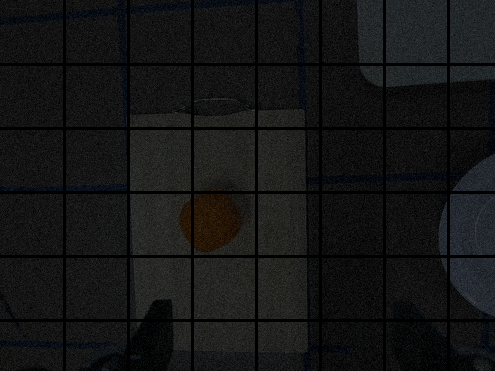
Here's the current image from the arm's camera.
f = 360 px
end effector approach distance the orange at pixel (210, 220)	26.2 cm.
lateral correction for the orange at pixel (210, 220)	Left.
